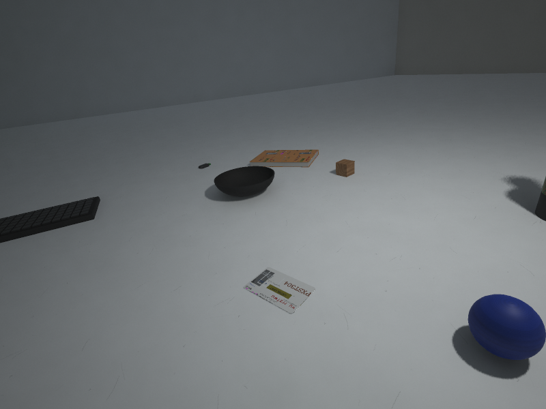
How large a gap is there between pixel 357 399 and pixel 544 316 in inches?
8.96

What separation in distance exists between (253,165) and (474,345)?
722 mm

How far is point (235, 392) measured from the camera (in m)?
0.271

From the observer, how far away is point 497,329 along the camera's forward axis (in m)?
0.252

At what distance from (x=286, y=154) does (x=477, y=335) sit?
0.736 metres

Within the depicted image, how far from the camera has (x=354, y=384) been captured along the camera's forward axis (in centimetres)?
26.5

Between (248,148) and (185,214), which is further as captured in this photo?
(248,148)

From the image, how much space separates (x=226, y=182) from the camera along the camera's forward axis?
746 mm

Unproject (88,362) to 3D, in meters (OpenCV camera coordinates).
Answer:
(-0.205, 0.175, 0.319)

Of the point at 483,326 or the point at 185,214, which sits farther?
the point at 185,214

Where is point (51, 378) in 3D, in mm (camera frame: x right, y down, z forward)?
(-235, 185, 306)

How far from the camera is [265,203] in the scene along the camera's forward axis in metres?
0.646

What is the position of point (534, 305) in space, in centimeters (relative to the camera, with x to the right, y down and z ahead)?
(29.3, 11.3, 32.1)

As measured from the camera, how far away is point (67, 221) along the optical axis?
2.132 feet

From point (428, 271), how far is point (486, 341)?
0.440ft

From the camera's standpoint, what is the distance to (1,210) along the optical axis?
2.626ft

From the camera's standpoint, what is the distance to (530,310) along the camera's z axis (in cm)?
25.3

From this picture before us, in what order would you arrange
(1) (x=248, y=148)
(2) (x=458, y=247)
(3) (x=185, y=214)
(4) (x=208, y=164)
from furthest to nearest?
(1) (x=248, y=148) → (4) (x=208, y=164) → (3) (x=185, y=214) → (2) (x=458, y=247)

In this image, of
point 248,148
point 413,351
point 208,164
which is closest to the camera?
point 413,351

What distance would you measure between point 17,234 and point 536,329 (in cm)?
86.2

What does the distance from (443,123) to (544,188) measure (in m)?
0.789

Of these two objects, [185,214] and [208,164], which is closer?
[185,214]

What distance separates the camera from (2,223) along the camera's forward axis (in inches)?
26.52
